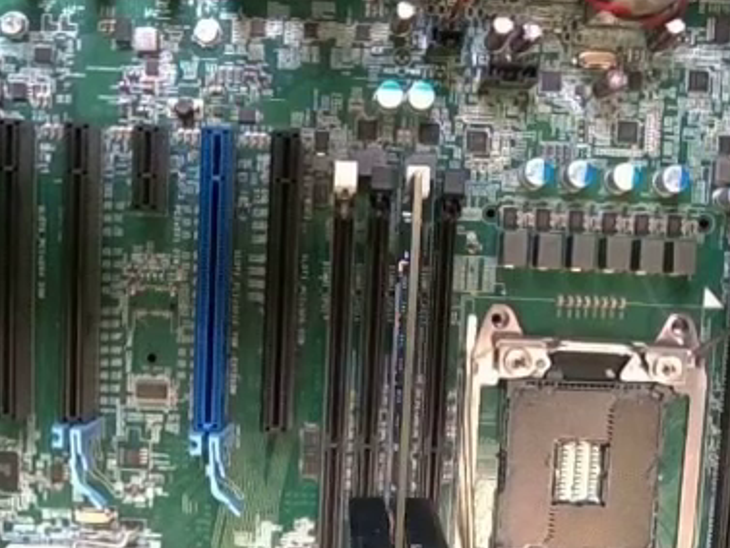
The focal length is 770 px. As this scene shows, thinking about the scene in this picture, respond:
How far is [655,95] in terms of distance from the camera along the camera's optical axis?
24.1cm

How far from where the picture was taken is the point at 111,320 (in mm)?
233

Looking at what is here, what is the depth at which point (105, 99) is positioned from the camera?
233mm

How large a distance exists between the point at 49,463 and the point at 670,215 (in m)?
0.209

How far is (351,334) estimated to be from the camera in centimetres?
23.4

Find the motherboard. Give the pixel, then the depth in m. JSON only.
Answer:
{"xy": [159, 345], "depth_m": 0.234}

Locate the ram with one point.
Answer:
[407, 345]

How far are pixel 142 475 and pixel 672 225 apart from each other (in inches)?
7.18

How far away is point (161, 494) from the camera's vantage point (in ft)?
0.766

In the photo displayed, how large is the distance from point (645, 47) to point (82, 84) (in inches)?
6.77

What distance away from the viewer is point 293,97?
0.775 feet

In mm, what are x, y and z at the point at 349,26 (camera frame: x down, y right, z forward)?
(-75, -5, 237)

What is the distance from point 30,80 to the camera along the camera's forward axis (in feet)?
0.762

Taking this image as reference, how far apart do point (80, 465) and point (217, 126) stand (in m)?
0.109

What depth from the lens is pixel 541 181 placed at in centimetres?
23.2

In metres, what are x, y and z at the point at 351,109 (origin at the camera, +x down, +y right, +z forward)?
(-0.050, -0.004, 0.237)
